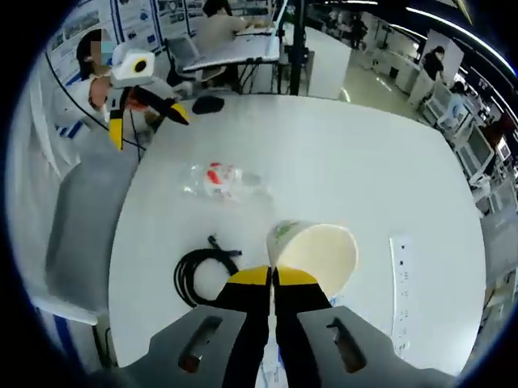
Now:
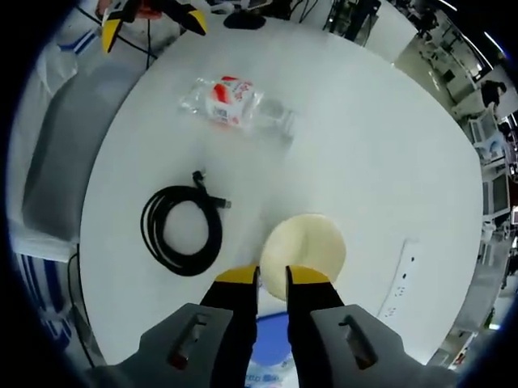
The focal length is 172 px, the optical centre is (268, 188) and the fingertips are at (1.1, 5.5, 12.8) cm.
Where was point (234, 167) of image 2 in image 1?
[236, 227]
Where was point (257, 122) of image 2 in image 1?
[245, 191]
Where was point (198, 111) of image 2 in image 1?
[199, 193]
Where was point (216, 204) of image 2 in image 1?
[230, 255]
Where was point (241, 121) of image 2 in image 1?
[233, 194]
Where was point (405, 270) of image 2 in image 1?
[399, 258]
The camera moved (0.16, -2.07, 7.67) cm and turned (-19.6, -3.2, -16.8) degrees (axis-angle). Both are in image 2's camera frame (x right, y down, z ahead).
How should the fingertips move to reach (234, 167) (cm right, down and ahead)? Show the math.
Match in image 1: (236, 227)
Lens distortion: too large to triangulate
Estimated depth ≈ 20.6 cm
Right of the camera = (x - centre x) · depth / focal length = (234 - 268) · 20.6 / 172 = -4.1 cm
Down from the camera = (y - centre y) · depth / focal length = (167 - 188) · 20.6 / 172 = -2.5 cm
From the fingertips = (right, down, depth) - fingertips = (-4.1, -2.5, 20.6) - (1.1, 5.5, 12.8) = (-5.2, -8.0, 7.8) cm
Would closing now pinch that exact spot? no
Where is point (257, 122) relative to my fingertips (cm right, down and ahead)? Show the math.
Match in image 1: (245, 191)
Lens distortion: small
Corrected for the turn = (245, 191) rotated by (19.6, 3.2, 16.8) degrees = (263, 125)
Shift in x = 263 - 257 = 6 px, too small to triangulate
Estimated depth ≈ 18.5 cm
Right of the camera ≈ -1.3 cm
Down from the camera ≈ -7.5 cm
From the fingertips = (right, down, depth) - fingertips = (-1.3, -7.5, 18.5) - (1.1, 5.5, 12.8) = (-2.4, -13.0, 5.7) cm
Would closing now pinch that exact spot? no
